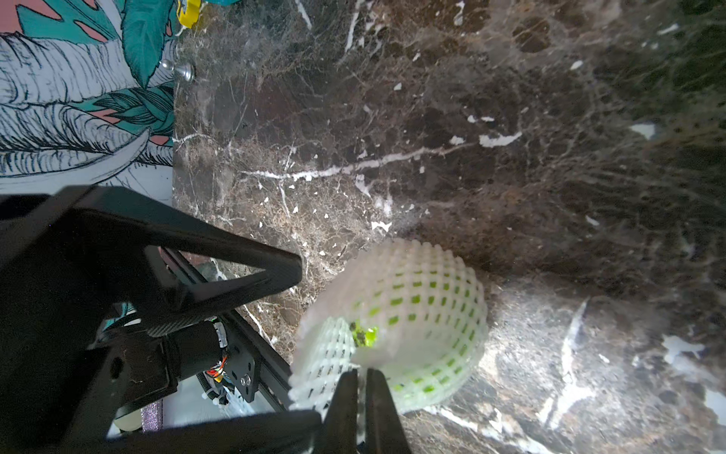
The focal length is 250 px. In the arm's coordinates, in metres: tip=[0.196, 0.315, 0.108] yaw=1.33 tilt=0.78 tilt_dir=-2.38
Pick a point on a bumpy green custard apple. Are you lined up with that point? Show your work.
Bumpy green custard apple: pixel (365, 336)
Spot straight below the gripper: (390, 356)
Gap right in the image: about -0.009 m
Gap up in the image: about 0.008 m
Image right, in the arm's axes = (cos(yaw), sin(yaw)) = (cos(1.33), sin(1.33)) = (0.238, 0.971)
Image up, in the arm's axes = (-sin(yaw), cos(yaw)) = (-0.971, 0.238)
Move = gap right * image right + gap up * image up = -0.009 * (0.238, 0.971) + 0.008 * (-0.971, 0.238) = (-0.010, -0.007) m
New position = tip + move = (0.196, 0.315) + (-0.010, -0.007) = (0.186, 0.308) m
Distance to move = sqrt((-0.010)^2 + (-0.007)^2) = 0.012 m
Lined up (within 0.02 m)? 0.012 < 0.02, so yes
